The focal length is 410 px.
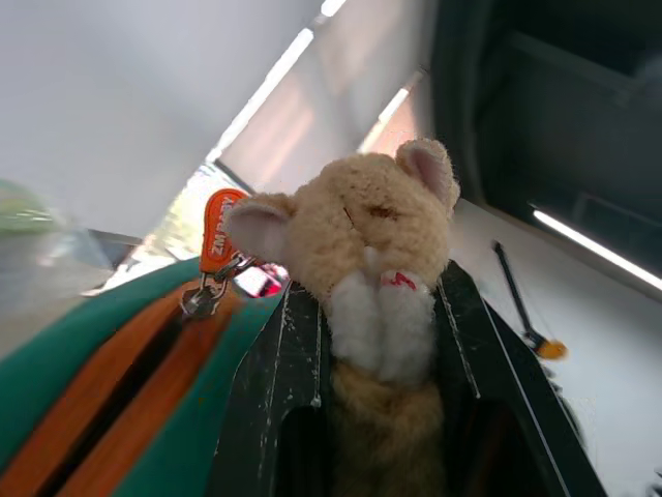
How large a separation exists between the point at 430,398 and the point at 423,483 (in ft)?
0.042

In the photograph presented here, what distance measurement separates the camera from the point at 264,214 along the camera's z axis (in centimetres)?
9.6

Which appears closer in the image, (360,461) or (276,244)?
(360,461)

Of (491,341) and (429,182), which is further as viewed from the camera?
(429,182)

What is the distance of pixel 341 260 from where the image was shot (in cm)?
7.7

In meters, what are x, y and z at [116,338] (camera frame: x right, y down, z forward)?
(-0.057, 0.024, 0.107)

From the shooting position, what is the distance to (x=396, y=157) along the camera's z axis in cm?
9.3

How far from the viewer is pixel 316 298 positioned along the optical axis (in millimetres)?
76

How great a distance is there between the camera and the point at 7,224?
16.78 inches

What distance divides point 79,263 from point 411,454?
609 mm

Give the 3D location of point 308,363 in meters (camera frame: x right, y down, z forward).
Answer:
(-0.003, 0.018, 0.062)

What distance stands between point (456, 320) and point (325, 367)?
0.023 meters

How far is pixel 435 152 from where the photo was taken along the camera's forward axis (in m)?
0.089

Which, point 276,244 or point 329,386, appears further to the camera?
point 276,244

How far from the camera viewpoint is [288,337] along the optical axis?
0.067 meters

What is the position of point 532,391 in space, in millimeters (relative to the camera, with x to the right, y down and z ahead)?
(30, 21, 59)

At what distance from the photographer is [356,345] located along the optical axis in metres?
0.068

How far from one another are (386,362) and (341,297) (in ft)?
0.044

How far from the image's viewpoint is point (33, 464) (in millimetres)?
92

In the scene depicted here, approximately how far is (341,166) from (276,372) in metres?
0.051
